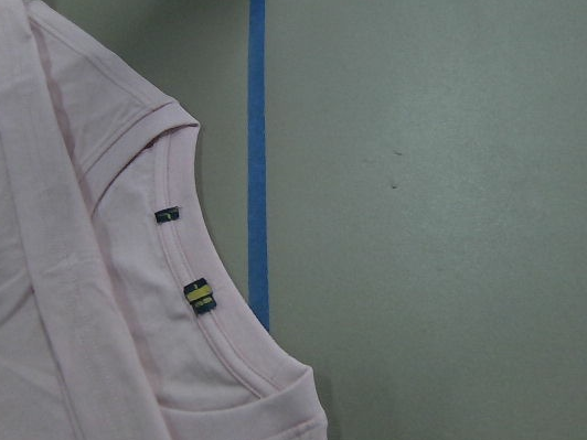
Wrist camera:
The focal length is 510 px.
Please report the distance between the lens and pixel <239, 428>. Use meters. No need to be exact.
That's 0.23 meters.
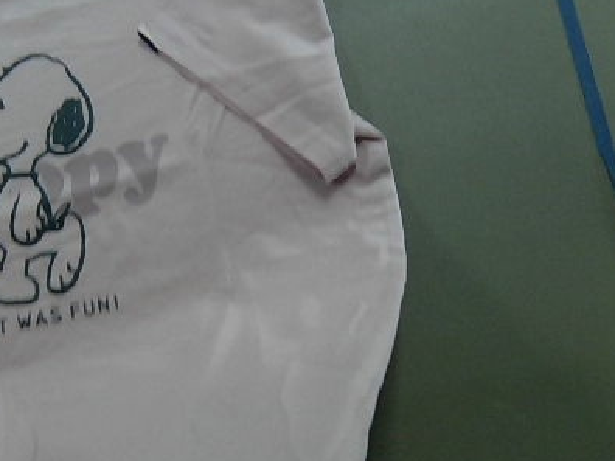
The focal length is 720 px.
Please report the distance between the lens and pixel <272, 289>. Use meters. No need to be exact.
That's 0.46 meters.
